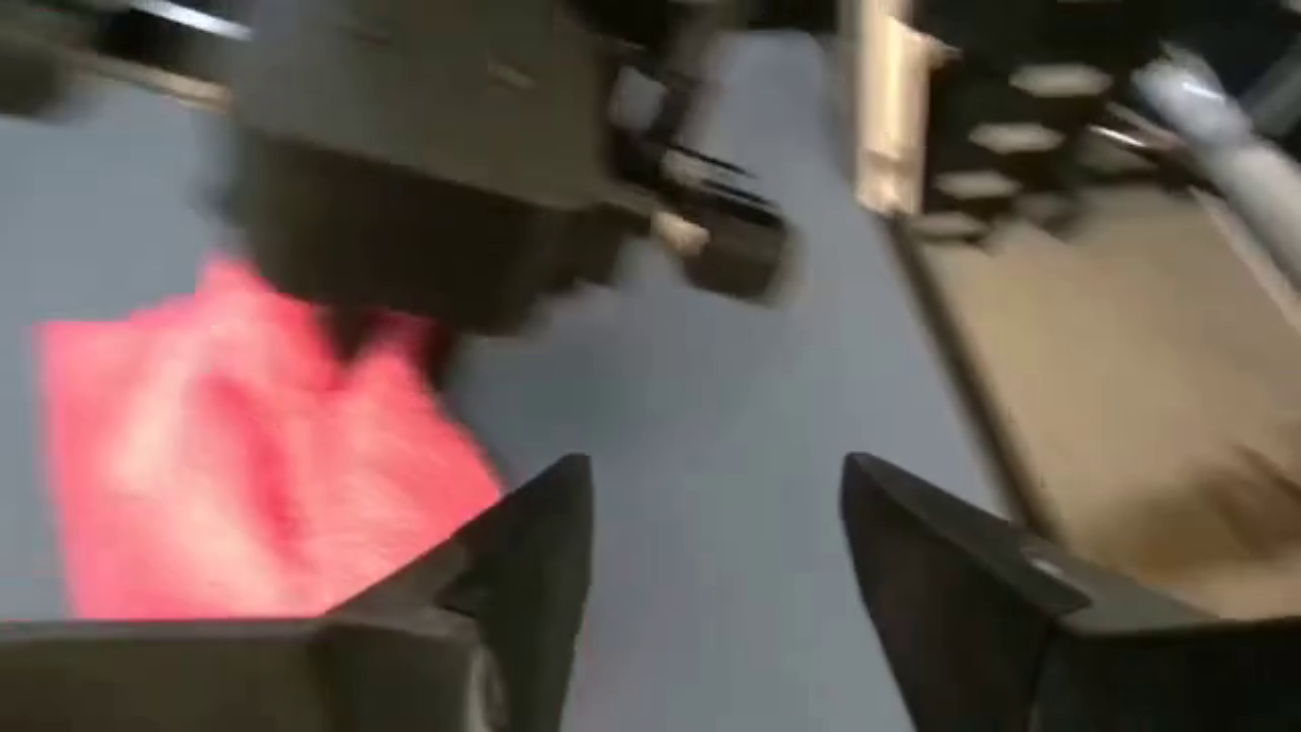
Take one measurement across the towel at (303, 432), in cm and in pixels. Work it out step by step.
Physical size ≈ 11.2 cm
Opposite edges: (48, 464), (444, 416)
Size in pixels = √((444 − 48)² + (464 − 416)²) = 399 px
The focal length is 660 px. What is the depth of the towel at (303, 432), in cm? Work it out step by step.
Distance from the camera = focal length × physical size ÷ size in pixels = 660 × 11.2 ÷ 399 = 18.5 cm
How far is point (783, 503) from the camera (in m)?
0.218
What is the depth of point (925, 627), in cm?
8.0
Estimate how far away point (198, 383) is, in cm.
20.0
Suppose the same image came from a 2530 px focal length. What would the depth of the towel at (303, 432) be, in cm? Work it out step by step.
Distance from the camera = focal length × physical size ÷ size in pixels = 2530 × 11.2 ÷ 399 = 71.0 cm
